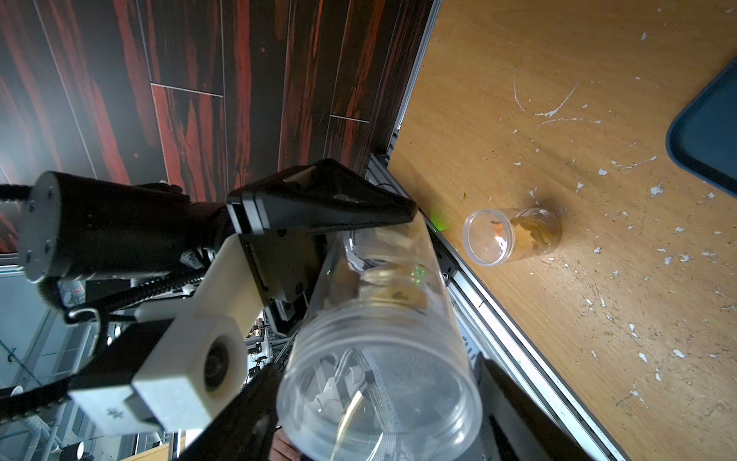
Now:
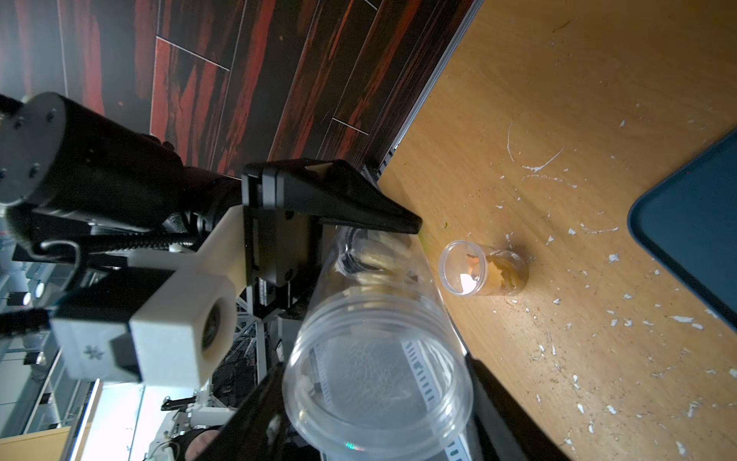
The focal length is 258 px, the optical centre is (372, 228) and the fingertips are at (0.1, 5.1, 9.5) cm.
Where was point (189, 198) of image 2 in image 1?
[194, 235]
